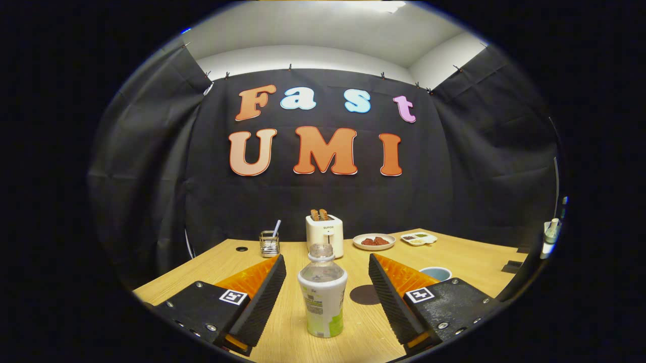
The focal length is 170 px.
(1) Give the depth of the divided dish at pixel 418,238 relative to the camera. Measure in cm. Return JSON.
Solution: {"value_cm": 62.0}
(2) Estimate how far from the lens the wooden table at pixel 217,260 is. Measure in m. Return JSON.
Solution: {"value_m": 0.395}
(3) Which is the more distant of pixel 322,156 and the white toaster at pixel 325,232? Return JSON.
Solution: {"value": "pixel 322,156"}
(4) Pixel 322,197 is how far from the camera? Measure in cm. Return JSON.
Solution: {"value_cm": 78.6}
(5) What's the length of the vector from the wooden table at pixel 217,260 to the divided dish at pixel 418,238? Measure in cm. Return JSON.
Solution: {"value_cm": 78.6}
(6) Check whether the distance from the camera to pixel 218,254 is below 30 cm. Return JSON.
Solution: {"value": false}
